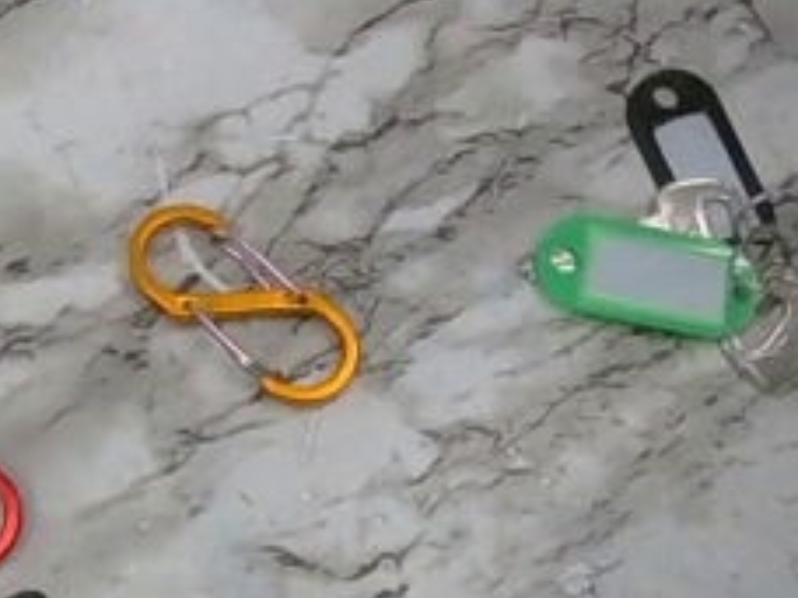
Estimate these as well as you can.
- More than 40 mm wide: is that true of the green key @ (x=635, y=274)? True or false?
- false
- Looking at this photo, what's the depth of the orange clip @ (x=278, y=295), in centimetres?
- Estimated at 27.2 cm.
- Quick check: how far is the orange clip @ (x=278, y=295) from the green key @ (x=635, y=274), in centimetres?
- Somewhere around 7.5 cm.
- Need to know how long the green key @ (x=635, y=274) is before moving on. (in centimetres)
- About 4.9 cm.
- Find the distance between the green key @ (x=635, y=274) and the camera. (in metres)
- 0.292 m or so.
